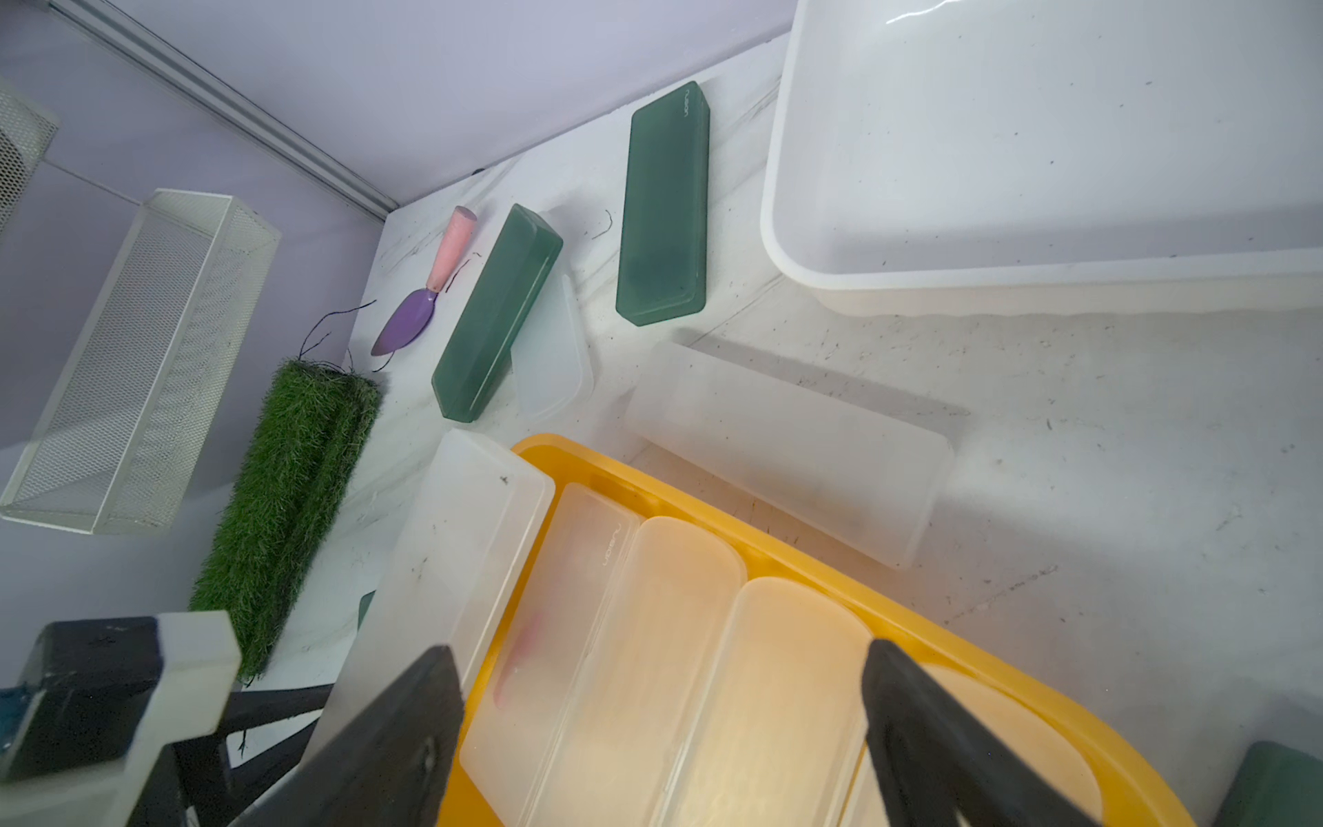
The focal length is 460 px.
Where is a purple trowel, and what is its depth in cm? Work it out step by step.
Pixel: (411, 317)
Edges: (389, 353), (473, 213)
Size in pixels = sqrt((473 - 389)**2 + (353 - 213)**2) = 163 px
True size ~ 19.7 cm
Depth = focal length * true size / size in pixels = 460 * 19.7 / 163 = 55.6 cm
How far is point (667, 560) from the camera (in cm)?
28.4
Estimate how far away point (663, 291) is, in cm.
35.4
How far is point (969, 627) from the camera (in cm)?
22.3
